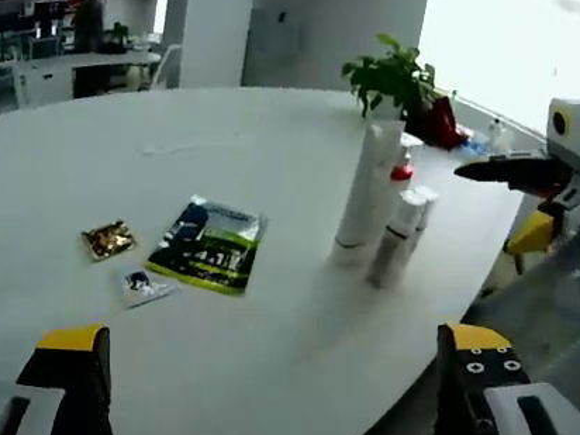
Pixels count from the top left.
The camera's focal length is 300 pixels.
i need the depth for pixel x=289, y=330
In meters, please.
Around 0.281 meters.

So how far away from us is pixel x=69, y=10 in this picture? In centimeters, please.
265.6 centimeters, roughly.

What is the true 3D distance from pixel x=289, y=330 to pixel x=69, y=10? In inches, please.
~199.6 inches

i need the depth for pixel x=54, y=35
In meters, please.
Pixel x=54, y=35 sits about 2.347 meters away.

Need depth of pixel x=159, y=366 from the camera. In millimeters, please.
Looks like 218 millimeters.

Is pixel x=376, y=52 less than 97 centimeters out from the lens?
no

